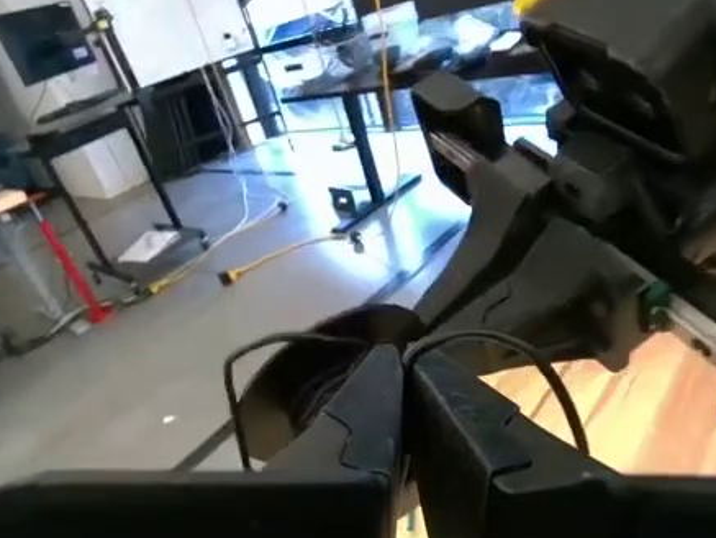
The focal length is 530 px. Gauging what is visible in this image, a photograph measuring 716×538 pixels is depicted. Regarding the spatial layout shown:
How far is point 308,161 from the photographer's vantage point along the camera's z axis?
4.270m

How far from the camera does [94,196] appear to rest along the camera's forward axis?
13.945 ft

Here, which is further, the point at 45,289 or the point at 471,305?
the point at 45,289

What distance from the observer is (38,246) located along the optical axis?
3.021m

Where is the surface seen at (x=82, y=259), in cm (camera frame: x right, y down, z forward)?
(-176.9, -5.7, 334.6)

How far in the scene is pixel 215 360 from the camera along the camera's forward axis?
2224 millimetres

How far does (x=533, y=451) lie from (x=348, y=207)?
10.335ft

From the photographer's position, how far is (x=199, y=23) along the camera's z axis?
3879mm

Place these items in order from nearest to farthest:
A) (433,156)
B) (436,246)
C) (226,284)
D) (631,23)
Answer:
(631,23), (433,156), (436,246), (226,284)

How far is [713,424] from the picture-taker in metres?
0.420

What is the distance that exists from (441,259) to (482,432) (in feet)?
7.956

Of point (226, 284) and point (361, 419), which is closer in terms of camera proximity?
point (361, 419)

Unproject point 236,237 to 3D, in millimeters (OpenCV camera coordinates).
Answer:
(-780, -203, 3389)

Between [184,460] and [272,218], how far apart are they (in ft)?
6.623

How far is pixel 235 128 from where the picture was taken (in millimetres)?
4618

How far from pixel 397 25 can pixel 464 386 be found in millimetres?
2764

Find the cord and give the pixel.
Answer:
[508, 340]

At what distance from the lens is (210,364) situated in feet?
7.197
